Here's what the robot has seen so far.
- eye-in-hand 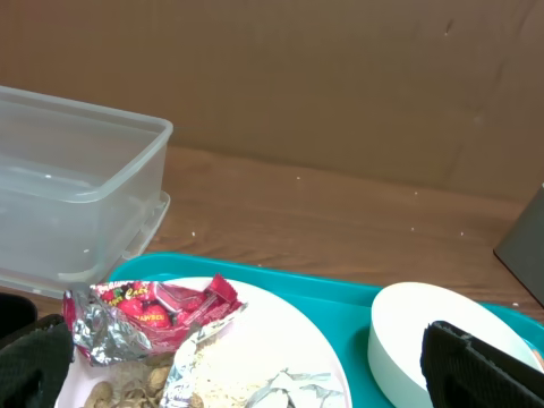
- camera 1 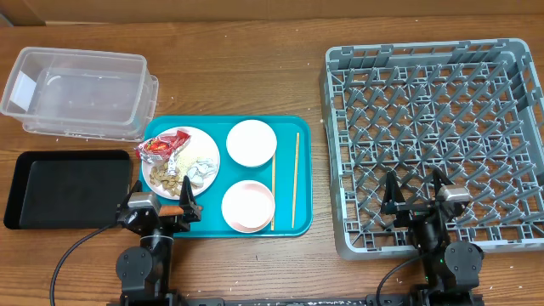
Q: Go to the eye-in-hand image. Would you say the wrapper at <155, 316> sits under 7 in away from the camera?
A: no
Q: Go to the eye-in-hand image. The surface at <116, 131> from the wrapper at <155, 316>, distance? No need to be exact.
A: about 9 in
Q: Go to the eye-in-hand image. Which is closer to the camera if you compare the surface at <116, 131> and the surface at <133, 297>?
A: the surface at <133, 297>
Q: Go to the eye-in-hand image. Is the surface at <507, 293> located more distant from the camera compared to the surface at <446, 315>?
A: yes
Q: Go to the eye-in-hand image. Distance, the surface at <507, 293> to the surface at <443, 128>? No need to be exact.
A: about 11 in
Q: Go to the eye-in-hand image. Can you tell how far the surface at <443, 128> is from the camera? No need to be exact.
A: about 24 in
